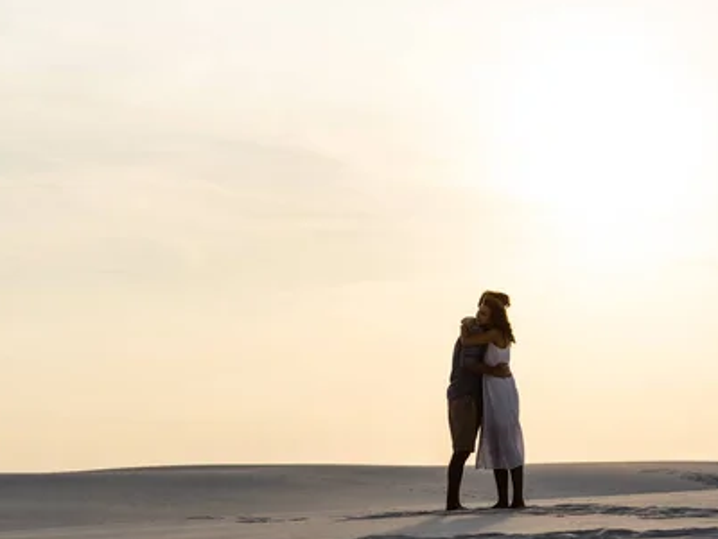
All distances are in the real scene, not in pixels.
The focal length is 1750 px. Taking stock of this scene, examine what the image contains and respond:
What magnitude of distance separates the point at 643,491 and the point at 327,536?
1494 centimetres

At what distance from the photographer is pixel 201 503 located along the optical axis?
2291cm

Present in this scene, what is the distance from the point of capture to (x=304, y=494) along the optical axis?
24.3m

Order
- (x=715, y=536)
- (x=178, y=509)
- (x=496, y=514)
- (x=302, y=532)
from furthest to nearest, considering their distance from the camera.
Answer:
(x=178, y=509)
(x=496, y=514)
(x=302, y=532)
(x=715, y=536)

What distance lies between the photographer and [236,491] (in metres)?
24.3

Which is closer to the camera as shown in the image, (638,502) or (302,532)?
(302,532)

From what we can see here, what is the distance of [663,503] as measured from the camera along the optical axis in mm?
14904

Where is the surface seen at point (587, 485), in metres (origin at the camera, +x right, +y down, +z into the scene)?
(3.39, 3.21, 26.02)

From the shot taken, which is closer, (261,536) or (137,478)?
(261,536)

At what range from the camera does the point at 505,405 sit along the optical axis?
16.0m

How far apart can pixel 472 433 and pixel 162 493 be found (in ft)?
29.2

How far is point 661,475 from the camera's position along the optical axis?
27260 mm

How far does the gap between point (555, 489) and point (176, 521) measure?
10.5 metres

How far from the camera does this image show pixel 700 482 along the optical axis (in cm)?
2596

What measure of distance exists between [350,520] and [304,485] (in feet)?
36.8

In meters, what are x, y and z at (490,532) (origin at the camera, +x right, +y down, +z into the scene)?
(0.85, 1.69, 11.27)

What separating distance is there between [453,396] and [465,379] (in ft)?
0.68

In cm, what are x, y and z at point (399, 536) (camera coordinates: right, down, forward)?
(26, 171, 1125)

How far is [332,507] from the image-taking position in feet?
74.7

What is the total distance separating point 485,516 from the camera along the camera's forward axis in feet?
45.4

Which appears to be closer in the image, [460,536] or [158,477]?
[460,536]

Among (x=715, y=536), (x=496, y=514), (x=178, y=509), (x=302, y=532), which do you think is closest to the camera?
(x=715, y=536)

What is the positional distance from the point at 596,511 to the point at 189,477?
1258cm
